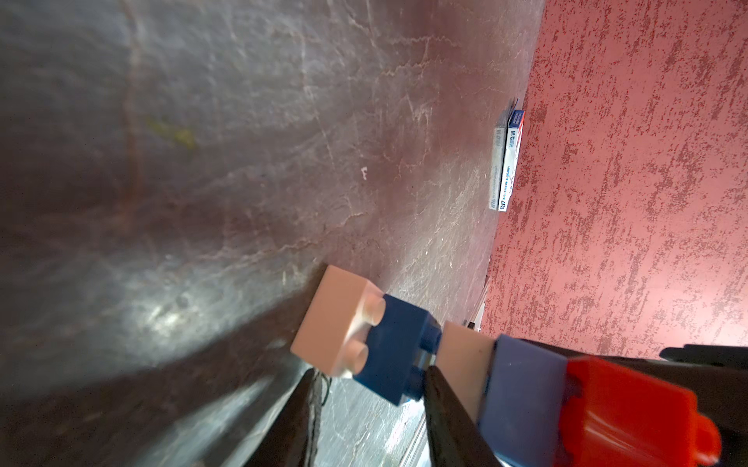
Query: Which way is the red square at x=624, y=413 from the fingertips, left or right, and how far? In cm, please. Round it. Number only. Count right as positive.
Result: 6
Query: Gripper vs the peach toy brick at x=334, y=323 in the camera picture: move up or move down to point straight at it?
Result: up
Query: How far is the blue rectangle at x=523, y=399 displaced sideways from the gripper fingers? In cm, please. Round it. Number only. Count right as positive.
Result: 5
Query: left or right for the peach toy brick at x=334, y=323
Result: left
